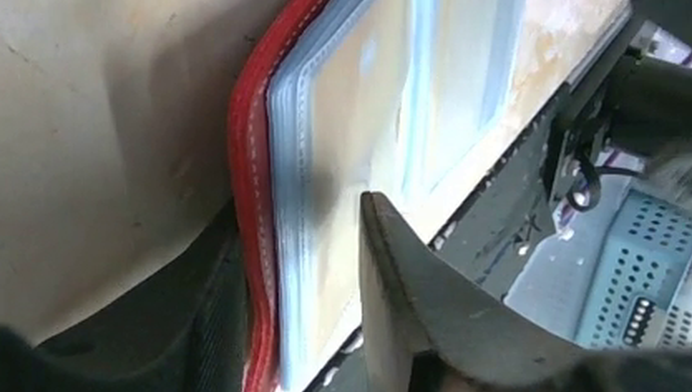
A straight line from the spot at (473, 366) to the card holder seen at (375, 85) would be 10 cm long.
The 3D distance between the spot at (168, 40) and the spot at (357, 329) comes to 16 cm.
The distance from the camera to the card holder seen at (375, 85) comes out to 16 cm.
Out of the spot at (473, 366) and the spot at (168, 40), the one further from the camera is the spot at (168, 40).
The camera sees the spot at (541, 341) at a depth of 8 cm.
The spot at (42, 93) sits 10 cm from the camera.
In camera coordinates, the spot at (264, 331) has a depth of 16 cm.
